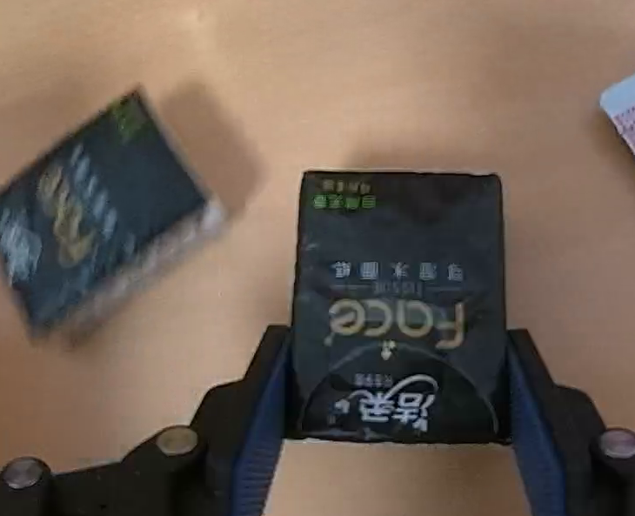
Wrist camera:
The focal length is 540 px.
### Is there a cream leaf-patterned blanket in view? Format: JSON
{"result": false}

### how far away is the black tissue pack @ (398,295) from the camera in this shot
Report lengths in inches. No need to be exact. Format: JSON
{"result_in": 4}

